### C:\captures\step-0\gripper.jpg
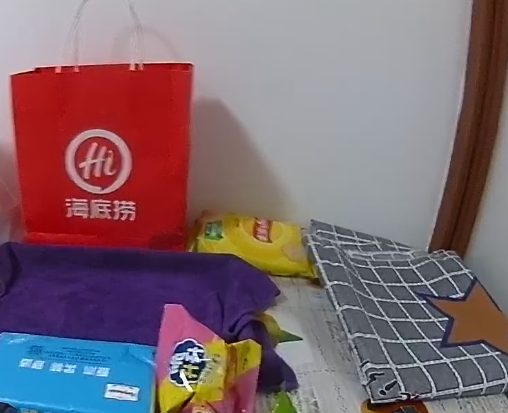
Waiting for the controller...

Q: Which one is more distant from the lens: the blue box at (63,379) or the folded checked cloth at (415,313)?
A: The folded checked cloth, it's more distant.
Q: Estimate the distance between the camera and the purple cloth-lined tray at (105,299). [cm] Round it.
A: Around 48 cm.
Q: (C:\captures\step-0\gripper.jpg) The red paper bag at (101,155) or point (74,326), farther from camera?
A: The red paper bag at (101,155) is further.
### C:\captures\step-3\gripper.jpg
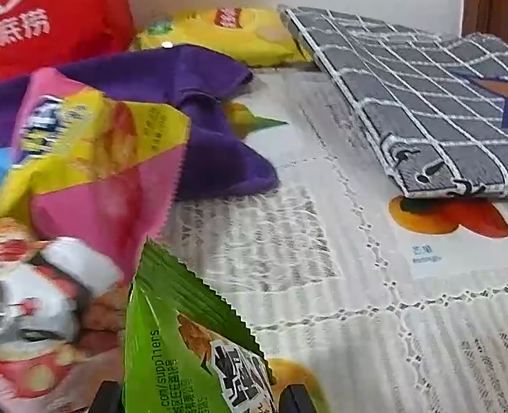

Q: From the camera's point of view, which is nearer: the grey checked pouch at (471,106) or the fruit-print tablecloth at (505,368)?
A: The fruit-print tablecloth is closest.
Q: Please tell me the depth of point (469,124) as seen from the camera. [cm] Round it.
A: Looks like 28 cm.
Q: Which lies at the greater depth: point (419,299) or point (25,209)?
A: Point (419,299), it's more distant.
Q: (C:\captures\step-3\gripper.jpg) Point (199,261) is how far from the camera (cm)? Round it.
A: About 21 cm from the camera.
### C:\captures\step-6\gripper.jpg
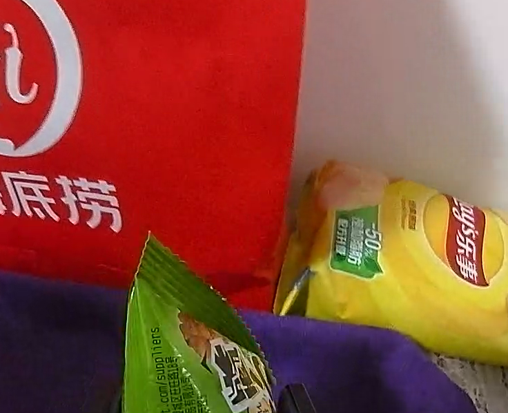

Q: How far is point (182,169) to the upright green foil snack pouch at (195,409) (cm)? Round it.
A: It's about 9 cm.
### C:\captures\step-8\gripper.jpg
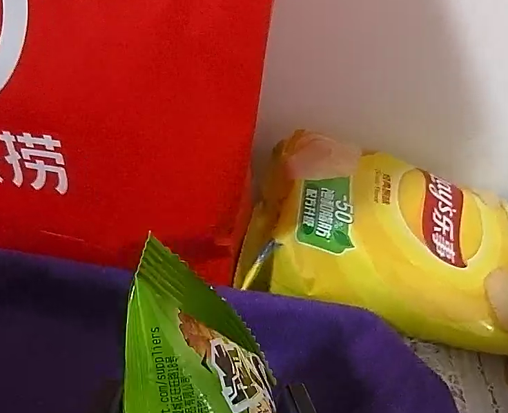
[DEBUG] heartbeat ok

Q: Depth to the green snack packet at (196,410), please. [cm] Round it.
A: Approximately 8 cm.
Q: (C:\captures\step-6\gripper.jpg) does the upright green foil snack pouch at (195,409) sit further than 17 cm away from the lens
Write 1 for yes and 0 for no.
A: 0
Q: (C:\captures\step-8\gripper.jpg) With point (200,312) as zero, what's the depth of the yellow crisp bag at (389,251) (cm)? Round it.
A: Just about 10 cm.
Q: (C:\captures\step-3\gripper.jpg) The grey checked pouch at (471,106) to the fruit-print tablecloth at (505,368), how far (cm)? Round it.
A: About 24 cm.
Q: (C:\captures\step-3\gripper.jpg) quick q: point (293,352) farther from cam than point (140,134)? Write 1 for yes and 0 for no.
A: 0
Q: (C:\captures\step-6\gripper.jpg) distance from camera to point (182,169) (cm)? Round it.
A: It's roughly 15 cm from the lens.
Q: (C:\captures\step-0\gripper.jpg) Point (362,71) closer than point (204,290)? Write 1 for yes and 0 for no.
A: 0
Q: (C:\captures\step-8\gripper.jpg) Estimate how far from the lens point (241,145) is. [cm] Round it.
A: It's roughly 13 cm from the lens.
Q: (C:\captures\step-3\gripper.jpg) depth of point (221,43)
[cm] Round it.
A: Its depth is about 41 cm.
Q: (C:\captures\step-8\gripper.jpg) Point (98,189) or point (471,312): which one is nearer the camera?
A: Looks like point (98,189).
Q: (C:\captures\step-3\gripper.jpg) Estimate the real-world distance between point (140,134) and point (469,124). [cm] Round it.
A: I'd say 23 cm.
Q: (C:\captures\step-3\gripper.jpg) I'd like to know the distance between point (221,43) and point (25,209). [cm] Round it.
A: 31 cm or so.
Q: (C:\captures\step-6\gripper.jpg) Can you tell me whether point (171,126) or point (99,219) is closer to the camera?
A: Pretty sure it's point (171,126).
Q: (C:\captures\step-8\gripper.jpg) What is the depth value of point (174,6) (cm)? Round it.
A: Around 10 cm.
